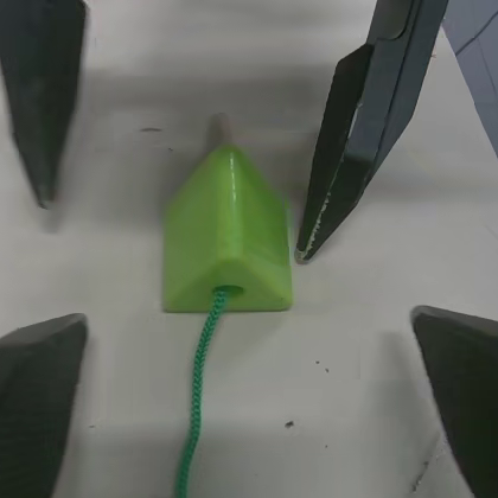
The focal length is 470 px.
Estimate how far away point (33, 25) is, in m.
0.105
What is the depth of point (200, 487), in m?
0.100
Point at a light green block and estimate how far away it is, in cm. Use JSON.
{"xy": [225, 231], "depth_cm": 9.9}
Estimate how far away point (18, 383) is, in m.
0.067
